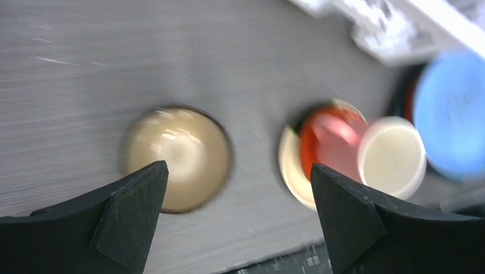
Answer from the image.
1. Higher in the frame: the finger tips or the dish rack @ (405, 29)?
In the frame, the dish rack @ (405, 29) appears higher than the finger tips.
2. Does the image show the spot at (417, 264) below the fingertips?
Yes.
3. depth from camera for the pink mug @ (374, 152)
About 28.1cm from the camera.
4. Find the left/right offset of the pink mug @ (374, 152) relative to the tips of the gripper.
Probably 15.5cm right.
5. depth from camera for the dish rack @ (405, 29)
It's roughly 27.6cm from the lens.
